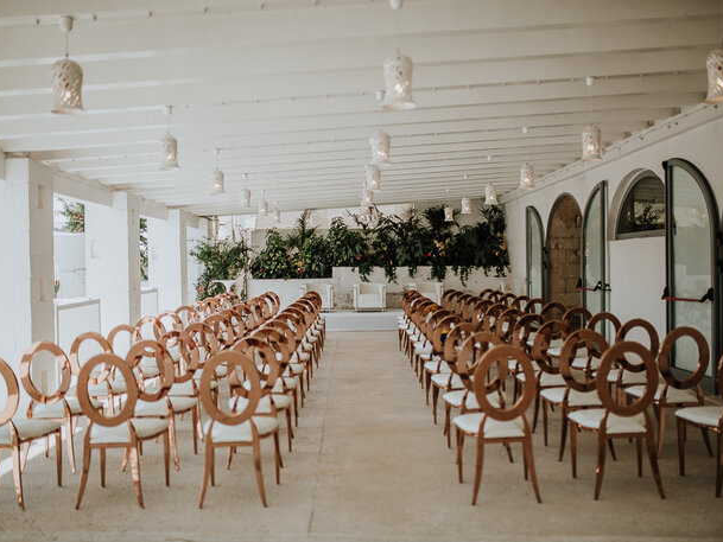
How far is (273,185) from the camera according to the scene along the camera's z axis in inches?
409

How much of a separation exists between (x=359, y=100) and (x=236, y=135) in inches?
64.4

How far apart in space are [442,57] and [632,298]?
5.49 metres

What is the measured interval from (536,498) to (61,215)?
17012mm

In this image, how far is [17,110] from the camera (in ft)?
16.5

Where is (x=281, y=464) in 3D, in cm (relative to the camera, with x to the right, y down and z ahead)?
(-61, 148, 423)

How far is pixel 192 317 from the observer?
7.92 m

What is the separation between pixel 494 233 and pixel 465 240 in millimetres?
870

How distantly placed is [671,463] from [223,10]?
449 cm

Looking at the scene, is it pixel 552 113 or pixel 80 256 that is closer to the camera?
pixel 552 113

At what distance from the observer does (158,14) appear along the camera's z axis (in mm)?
3704

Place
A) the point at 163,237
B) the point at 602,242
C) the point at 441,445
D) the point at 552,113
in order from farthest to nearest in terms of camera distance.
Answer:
the point at 163,237 → the point at 602,242 → the point at 552,113 → the point at 441,445

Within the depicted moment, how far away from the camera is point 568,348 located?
156 inches

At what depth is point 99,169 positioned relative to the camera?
7.93 metres

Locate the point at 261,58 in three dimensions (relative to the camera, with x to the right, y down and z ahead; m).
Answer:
(-0.77, -1.65, 4.30)

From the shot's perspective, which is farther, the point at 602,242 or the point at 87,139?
the point at 602,242

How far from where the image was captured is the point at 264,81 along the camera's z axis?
191 inches

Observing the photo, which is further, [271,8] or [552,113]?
[552,113]

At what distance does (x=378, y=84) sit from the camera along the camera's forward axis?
15.7ft

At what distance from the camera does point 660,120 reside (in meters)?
6.77

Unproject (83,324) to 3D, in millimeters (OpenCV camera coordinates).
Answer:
(-4154, 799, 8290)

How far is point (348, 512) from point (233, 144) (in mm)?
4805

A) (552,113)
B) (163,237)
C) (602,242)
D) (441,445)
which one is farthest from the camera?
(163,237)
